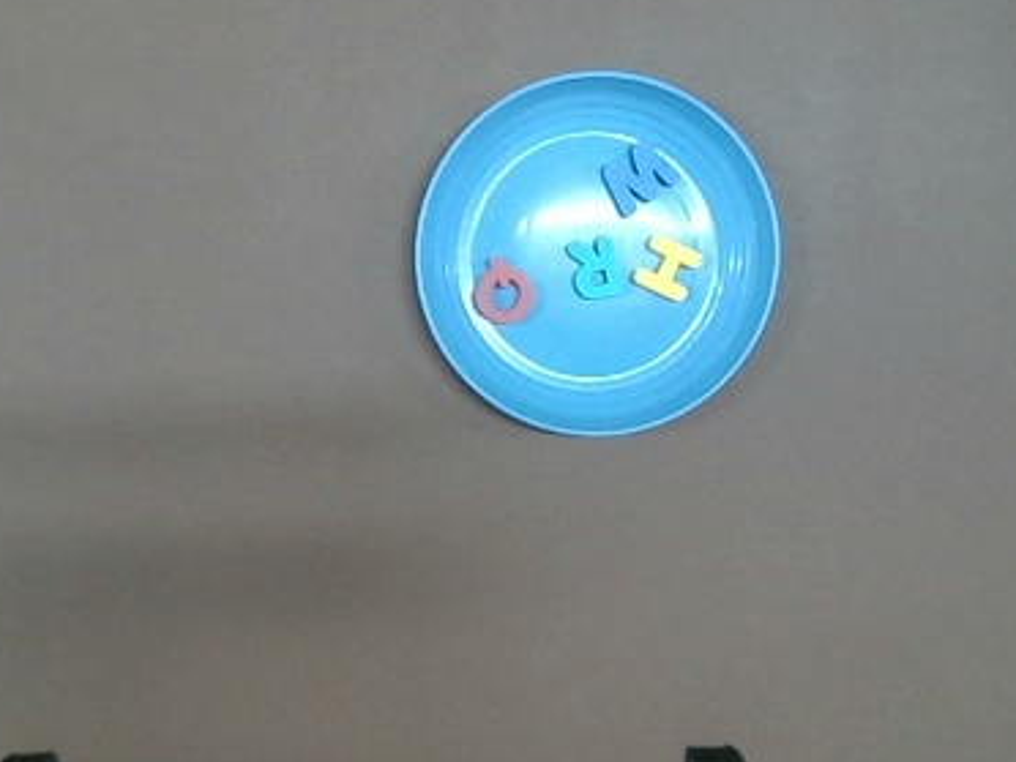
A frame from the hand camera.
What does the blue plate at <599, 225> measure across, in m?
Roughly 0.199m.
